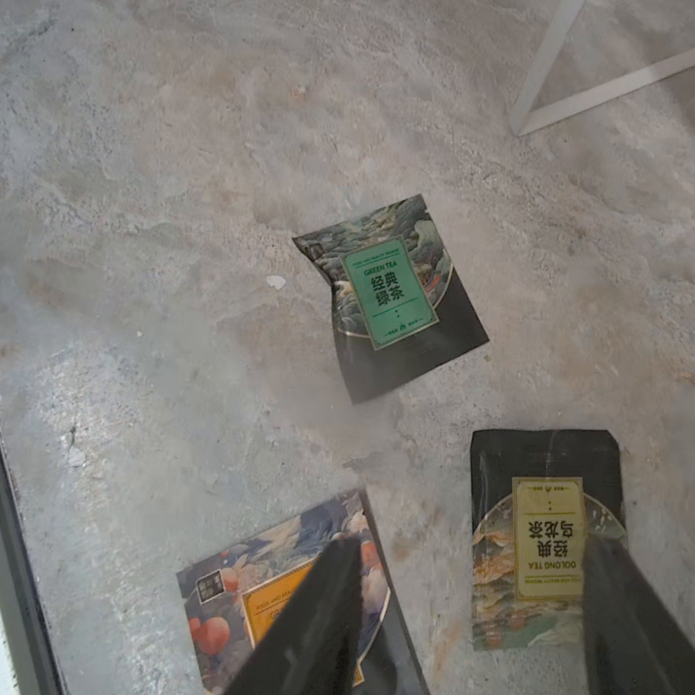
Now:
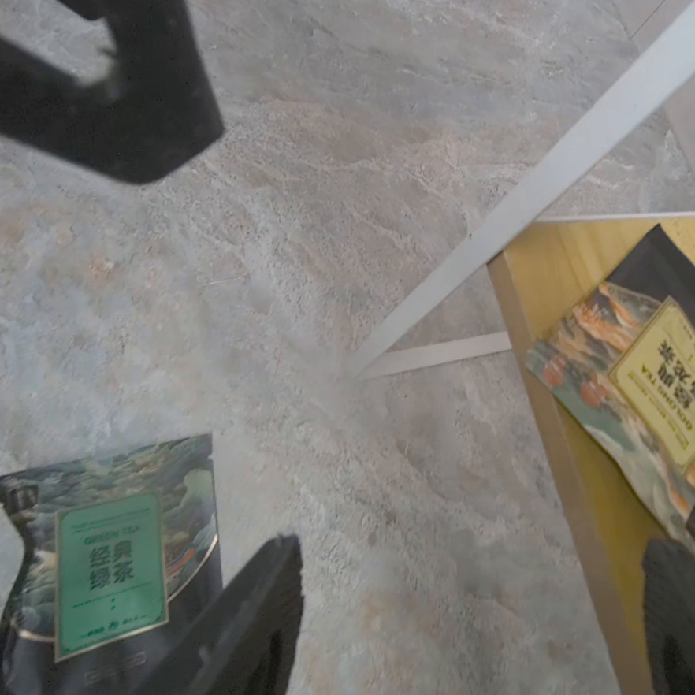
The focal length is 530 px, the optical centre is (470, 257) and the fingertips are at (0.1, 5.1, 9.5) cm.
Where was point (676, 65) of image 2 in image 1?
out of view
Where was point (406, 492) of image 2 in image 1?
[589, 213]
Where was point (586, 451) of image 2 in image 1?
out of view
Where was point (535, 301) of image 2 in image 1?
out of view
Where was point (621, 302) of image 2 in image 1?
out of view
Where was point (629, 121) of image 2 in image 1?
out of view
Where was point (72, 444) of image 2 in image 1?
[328, 218]
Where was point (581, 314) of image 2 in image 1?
out of view
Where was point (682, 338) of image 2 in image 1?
out of view
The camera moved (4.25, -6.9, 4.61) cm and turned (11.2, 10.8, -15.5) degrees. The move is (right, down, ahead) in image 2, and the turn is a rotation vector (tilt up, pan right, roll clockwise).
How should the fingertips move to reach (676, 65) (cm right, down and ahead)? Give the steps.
Match in image 1: out of view, so can't triangulate
Estimated depth ≈ 10.9 cm
Right of the camera ≈ 4.3 cm
Down from the camera ≈ -3.7 cm
Offset = (right, down, depth) - fingertips = (4.3, -3.7, 10.9) - (0.1, 5.1, 9.5) = (4.2, -8.8, 1.4) cm
Between the fingers? no
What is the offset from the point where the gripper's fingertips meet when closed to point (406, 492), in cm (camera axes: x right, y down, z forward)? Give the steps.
Match in image 1: (589, 213)
Lens distortion: small, but non-square pixels can throw off triangulation
Estimated depth ≈ 29.0 cm
Right of the camera ≈ -3.4 cm
Down from the camera ≈ 12.0 cm
Offset = (right, down, depth) - fingertips = (-3.4, 12.0, 29.0) - (0.1, 5.1, 9.5) = (-3.5, 6.9, 19.5) cm
Between the fingers? no
